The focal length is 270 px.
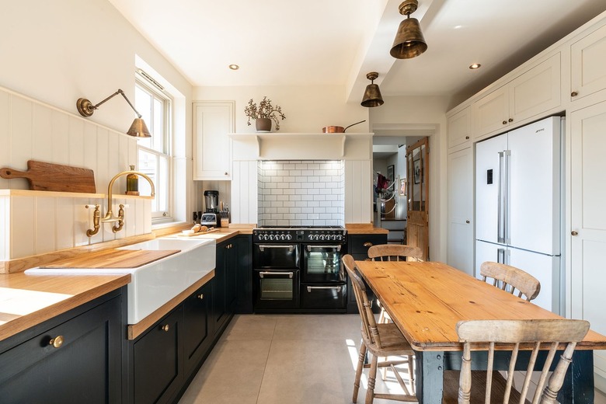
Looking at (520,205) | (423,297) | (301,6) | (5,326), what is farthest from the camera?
(520,205)

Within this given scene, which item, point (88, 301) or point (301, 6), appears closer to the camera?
point (88, 301)

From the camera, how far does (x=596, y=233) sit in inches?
70.2

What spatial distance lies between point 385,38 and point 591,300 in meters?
2.32

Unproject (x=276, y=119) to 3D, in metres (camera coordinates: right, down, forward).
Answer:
(-0.33, -1.05, 3.39)

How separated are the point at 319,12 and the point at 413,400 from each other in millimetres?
2629

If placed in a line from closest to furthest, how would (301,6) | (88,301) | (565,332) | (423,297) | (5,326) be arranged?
(5,326), (565,332), (88,301), (423,297), (301,6)

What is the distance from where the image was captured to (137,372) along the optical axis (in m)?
1.24

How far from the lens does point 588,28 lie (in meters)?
1.82

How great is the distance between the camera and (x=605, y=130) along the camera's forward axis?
173 cm

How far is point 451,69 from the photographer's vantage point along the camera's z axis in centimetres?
294

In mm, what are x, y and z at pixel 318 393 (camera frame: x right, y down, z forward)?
(99, 1252, 1752)

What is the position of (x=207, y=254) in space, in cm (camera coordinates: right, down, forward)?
(-72, 40, 202)

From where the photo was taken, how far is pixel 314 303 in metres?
2.97

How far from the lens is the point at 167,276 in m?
1.43

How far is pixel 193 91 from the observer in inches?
133

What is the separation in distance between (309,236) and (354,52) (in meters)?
1.94

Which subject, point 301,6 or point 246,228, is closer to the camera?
point 301,6

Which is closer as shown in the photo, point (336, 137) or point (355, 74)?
point (355, 74)

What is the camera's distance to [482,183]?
2.94 meters

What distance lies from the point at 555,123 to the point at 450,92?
5.66 ft

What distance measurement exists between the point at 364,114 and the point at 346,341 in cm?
258

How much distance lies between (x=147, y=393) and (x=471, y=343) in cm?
146
